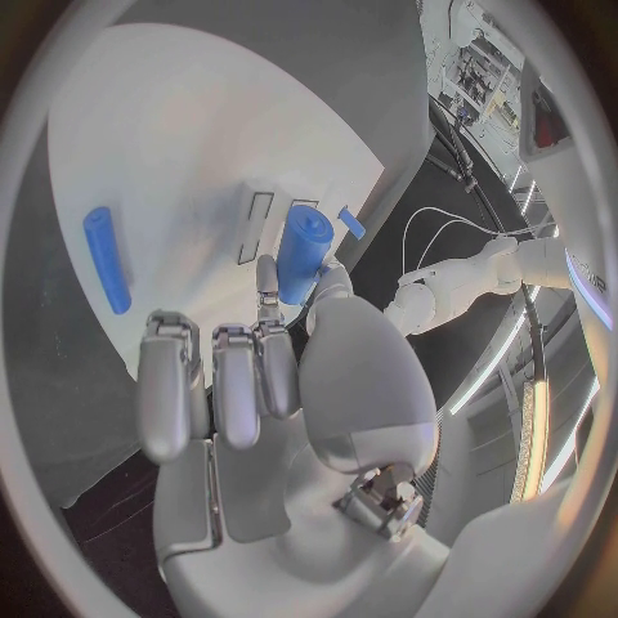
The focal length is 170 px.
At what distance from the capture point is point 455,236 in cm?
50.4

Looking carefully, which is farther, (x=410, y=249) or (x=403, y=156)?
(x=410, y=249)

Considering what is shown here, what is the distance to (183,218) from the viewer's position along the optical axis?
85 millimetres

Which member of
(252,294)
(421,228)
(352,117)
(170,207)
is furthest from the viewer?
(421,228)

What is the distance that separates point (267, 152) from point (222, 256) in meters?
0.074

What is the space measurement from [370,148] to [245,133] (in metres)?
0.184

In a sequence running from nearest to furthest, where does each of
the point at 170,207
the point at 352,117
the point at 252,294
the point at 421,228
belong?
the point at 170,207 → the point at 352,117 → the point at 252,294 → the point at 421,228

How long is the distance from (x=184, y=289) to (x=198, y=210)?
5.6 cm

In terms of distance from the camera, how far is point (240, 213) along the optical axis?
4.52 inches

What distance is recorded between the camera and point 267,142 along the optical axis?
0.306 ft

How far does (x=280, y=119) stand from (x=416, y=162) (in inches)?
21.59

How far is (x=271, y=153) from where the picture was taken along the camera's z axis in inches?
4.01

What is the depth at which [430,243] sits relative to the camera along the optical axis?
555 millimetres

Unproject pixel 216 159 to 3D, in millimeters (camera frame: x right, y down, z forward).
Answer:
(-49, -68, 78)

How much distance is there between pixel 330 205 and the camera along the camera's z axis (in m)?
0.208

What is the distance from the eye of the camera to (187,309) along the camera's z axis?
0.445ft

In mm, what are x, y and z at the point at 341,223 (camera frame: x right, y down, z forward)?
(66, -114, 275)

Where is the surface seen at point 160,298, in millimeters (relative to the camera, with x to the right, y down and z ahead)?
(-106, -6, 104)

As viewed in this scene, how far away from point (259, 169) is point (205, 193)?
0.040m

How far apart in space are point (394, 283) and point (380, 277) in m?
0.068

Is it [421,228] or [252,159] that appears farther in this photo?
[421,228]

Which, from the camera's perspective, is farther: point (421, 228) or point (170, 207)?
point (421, 228)

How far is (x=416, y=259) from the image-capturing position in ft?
2.003
